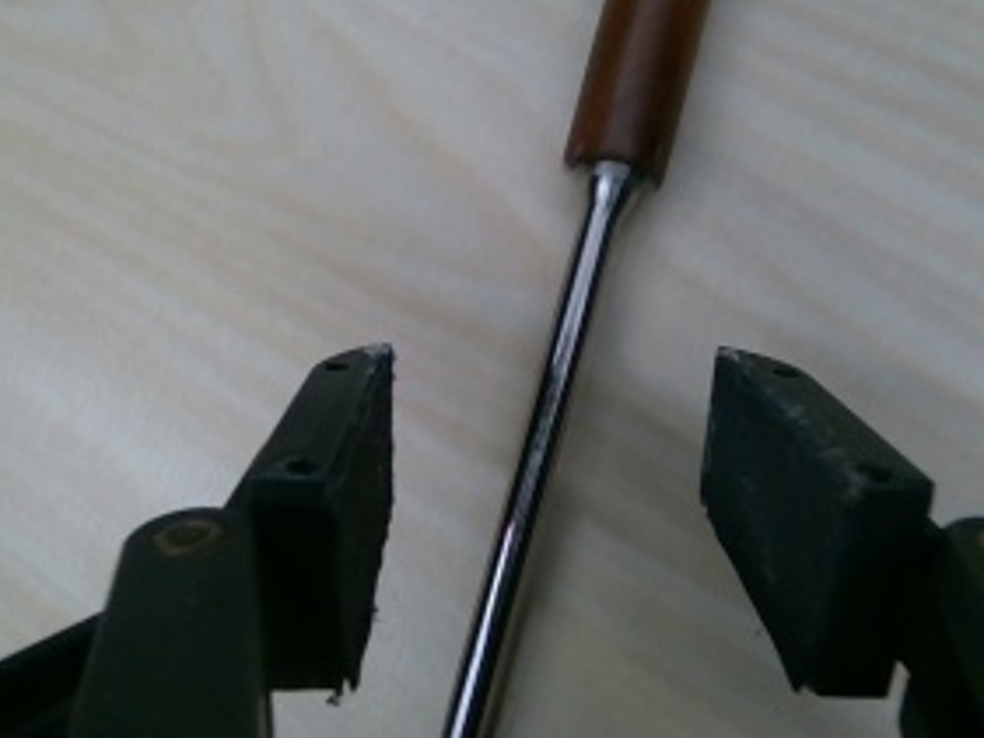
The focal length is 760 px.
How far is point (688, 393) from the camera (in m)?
0.13
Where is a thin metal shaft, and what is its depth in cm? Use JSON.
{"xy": [614, 180], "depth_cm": 13.0}
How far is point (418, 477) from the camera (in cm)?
13.8
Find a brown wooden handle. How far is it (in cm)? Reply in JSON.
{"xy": [628, 110], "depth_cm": 12.8}
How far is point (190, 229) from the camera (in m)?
0.15
